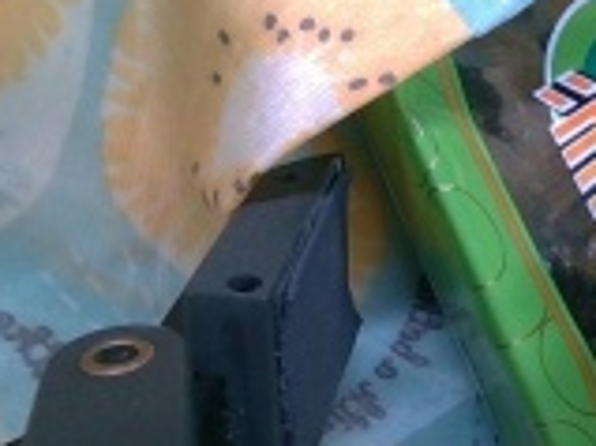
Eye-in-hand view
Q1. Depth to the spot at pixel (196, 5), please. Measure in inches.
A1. 3.9 in

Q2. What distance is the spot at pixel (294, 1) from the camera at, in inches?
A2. 3.6 in

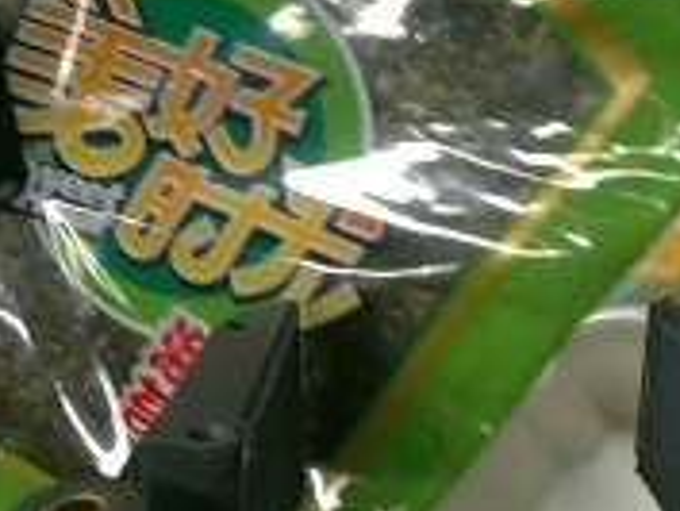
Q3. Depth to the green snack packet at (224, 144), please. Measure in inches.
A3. 4.7 in

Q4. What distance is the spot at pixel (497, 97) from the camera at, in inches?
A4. 4.4 in

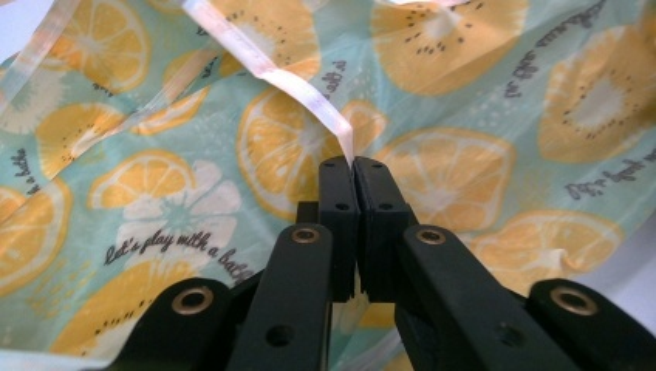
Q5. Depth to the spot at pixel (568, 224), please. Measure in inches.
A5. 4.5 in

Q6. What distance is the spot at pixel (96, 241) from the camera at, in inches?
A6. 4.4 in

